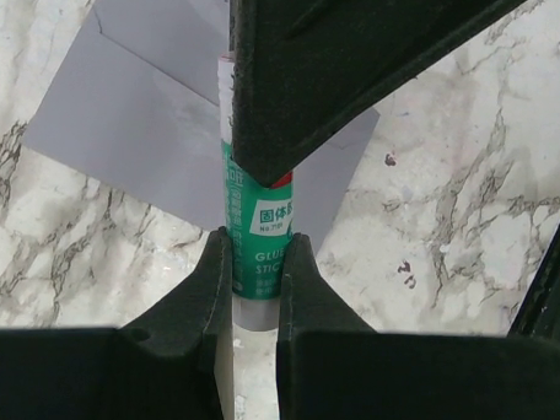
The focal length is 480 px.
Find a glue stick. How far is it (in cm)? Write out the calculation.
Pixel: (257, 210)
Opposite edges: (225, 194), (291, 190)
Apparent size = sqrt((291 - 225)**2 + (194 - 190)**2) = 66 px
True size ~ 1.8 cm
Distance from the camera = focal length * true size / apparent size = 480 * 1.8 / 66 = 13.1 cm
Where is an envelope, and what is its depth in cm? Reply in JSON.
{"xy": [127, 114], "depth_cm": 33.9}
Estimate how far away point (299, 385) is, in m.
0.032
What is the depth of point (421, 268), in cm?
35.5
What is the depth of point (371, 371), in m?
0.032
